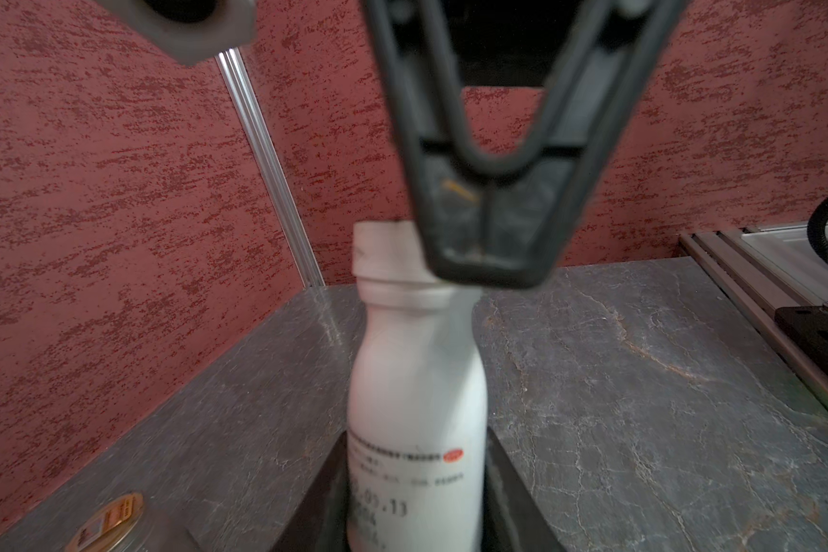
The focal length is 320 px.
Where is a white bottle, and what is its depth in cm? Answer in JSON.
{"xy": [417, 391], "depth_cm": 6.6}
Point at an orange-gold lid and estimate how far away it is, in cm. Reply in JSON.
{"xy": [107, 526], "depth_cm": 18.5}
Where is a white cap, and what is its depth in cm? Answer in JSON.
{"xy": [375, 263], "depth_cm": 6.8}
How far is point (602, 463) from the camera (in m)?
0.240
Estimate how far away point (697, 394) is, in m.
0.268
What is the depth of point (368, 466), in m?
0.069
